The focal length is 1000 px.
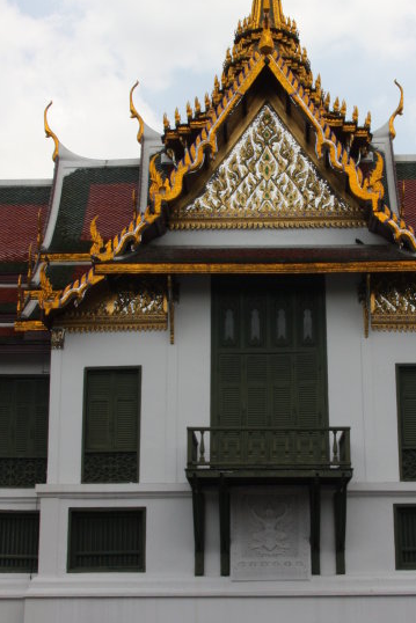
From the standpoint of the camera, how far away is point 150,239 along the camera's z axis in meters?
18.3

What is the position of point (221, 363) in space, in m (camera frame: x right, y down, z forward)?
(0.25, 0.92, 18.01)

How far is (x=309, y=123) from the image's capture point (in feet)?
59.9

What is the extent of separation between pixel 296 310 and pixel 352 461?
288 centimetres

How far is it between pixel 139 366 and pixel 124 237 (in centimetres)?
234

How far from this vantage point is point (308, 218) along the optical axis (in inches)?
728

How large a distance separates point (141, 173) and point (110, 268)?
4694 millimetres

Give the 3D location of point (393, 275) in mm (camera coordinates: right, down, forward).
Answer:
(3361, -663, 18061)

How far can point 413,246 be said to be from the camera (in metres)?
17.5

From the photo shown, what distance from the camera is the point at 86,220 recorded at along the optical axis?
21174 millimetres

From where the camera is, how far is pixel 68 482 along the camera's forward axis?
17796mm

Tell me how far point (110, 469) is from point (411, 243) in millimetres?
6636

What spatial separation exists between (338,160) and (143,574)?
8.07 meters

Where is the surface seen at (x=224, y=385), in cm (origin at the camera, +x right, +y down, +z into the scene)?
(29, 131, 1790)

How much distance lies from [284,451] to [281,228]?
420 centimetres

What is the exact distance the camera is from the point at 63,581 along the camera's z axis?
57.2 ft

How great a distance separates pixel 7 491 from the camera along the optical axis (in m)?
18.6

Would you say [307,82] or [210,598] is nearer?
[210,598]

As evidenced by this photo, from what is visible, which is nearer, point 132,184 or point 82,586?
point 82,586

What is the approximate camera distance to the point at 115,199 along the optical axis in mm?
21891

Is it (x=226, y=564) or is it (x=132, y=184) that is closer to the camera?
(x=226, y=564)
